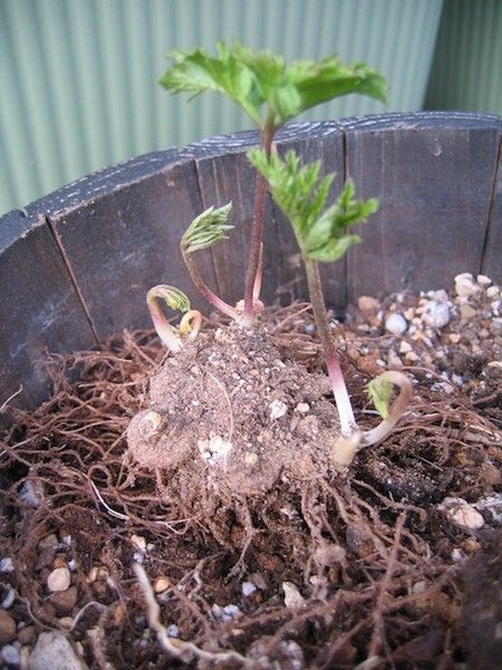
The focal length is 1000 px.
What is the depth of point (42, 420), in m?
0.472
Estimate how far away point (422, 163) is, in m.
0.524
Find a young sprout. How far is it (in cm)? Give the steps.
Pixel: (330, 248)
Edges: (292, 152), (373, 442)
Apparent size = √((373 − 292)² + (442 − 152)²) = 301 px
Physical size ≈ 10.9 cm
Distance from the camera = focal length × physical size / apparent size = 1000 × 10.9 / 301 = 36.2 cm
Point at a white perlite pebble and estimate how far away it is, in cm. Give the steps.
Pixel: (462, 514)
Edges: (442, 503), (482, 526)
Apparent size = √((482 − 442)² + (526 − 503)²) = 46 px
Physical size ≈ 2.0 cm
Distance from the camera = focal length × physical size / apparent size = 1000 × 2.0 / 46 = 43.5 cm
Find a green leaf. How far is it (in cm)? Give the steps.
Pixel: (269, 80)
Edges: (166, 74), (385, 89)
Apparent size = √((385 − 166)² + (89 − 74)²) = 220 px
Physical size ≈ 7.8 cm
Distance from the camera = focal length × physical size / apparent size = 1000 × 7.8 / 220 = 35.5 cm
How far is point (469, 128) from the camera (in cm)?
50.8
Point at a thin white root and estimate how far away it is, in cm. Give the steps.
Pixel: (174, 642)
Edges: (133, 568), (250, 667)
Apparent size = √((250 − 133)² + (667 − 568)²) = 153 px
Physical size ≈ 5.9 cm
Distance from the camera = focal length × physical size / apparent size = 1000 × 5.9 / 153 = 38.6 cm
